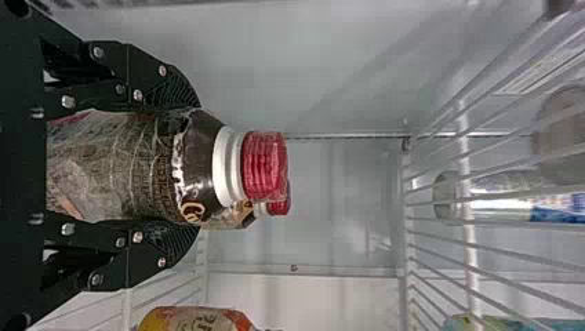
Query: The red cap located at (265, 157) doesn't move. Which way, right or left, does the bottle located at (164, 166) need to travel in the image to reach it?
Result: right
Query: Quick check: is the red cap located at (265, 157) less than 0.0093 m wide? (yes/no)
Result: no
